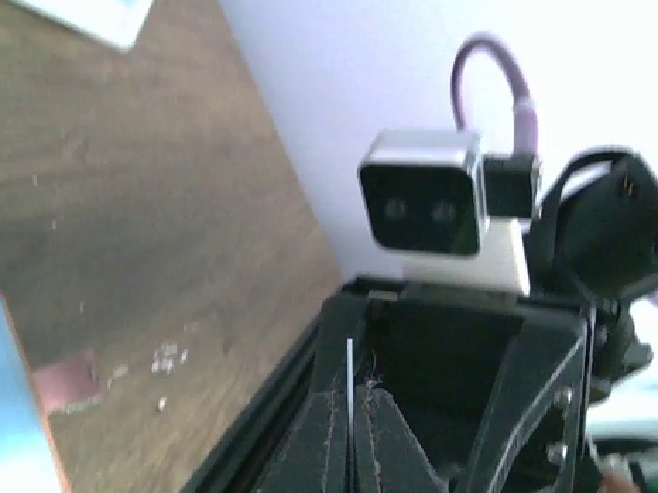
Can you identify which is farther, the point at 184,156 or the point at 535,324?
the point at 184,156

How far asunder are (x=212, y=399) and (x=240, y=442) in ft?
0.133

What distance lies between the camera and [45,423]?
25.8 cm

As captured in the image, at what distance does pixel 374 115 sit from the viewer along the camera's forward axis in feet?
2.362

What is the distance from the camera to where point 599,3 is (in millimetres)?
622

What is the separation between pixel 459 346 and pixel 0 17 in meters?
0.333

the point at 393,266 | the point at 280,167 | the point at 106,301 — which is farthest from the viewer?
the point at 393,266

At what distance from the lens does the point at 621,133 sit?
650 millimetres

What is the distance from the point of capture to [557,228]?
0.886 feet

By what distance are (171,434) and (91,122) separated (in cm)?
21.3

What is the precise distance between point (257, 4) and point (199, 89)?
24.4cm

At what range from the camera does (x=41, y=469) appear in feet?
0.798

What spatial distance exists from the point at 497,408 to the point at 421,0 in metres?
0.626

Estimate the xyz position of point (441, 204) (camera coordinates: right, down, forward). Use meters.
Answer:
(0.039, -0.015, 0.188)

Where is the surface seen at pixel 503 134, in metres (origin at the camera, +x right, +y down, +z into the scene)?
(0.220, -0.140, 0.683)

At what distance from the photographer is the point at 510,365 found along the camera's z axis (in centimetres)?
17.5

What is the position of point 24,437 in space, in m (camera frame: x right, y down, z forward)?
(-0.130, 0.081, 0.243)

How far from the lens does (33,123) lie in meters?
0.331

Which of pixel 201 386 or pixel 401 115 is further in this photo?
pixel 401 115

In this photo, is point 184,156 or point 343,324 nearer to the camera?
point 343,324

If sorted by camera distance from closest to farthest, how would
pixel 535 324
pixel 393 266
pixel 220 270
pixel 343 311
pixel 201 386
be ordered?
pixel 535 324, pixel 343 311, pixel 201 386, pixel 220 270, pixel 393 266

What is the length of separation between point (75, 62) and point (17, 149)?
0.106 meters

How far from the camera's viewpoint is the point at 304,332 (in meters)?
0.560
